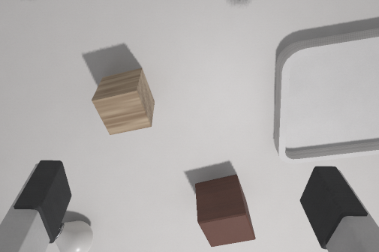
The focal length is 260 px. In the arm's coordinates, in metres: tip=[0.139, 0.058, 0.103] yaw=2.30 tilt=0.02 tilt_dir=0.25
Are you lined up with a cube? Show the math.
Cube: at (124, 102)
Going straight down, the gripper lands at: (183, 73)
Error right in the picture ≈ -0.037 m
Error up in the picture ≈ -0.006 m
Picture right, in the arm's axes = (cos(yaw), sin(yaw)) = (cos(2.30), sin(2.30)) = (-0.666, 0.746)
Picture up, in the arm's axes = (-sin(yaw), cos(yaw)) = (-0.746, -0.666)
Move = error right × picture right + error up × picture up = -0.037 × (-0.666, 0.746) + (-0.006) × (-0.746, -0.666) = (0.029, -0.024) m
Goal = tip + move = (0.139, 0.058) + (0.029, -0.024) = (0.168, 0.034) m
Length of the move = √(0.029² + (-0.024)²) = 0.038 m
Lined up (within 0.02 m)? 0.038 ≥ 0.02, so no
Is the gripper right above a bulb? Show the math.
Bulb: at (74, 238)
Going straight down, the gripper lands at: (183, 73)
Error right in the picture ≈ -0.101 m
Error up in the picture ≈ -0.179 m
Picture right, in the arm's axes = (cos(yaw), sin(yaw)) = (cos(2.30), sin(2.30)) = (-0.666, 0.746)
Picture up, in the arm's axes = (-sin(yaw), cos(yaw)) = (-0.746, -0.666)
Move = error right × picture right + error up × picture up = -0.101 × (-0.666, 0.746) + (-0.179) × (-0.746, -0.666) = (0.201, 0.044) m
Goal = tip + move = (0.139, 0.058) + (0.201, 0.044) = (0.340, 0.102) m
Length of the move = √(0.201² + 0.044²) = 0.206 m
Lined up (within 0.02 m)? 0.206 ≥ 0.02, so no
